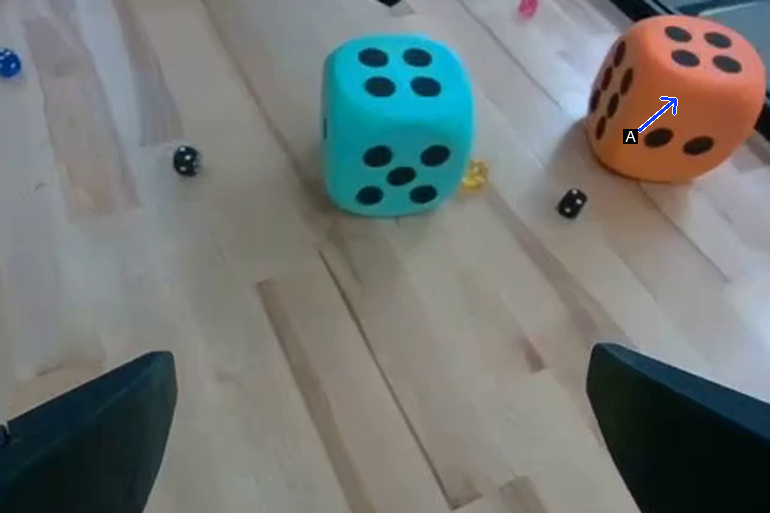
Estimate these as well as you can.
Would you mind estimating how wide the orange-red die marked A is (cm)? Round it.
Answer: 10 centimetres
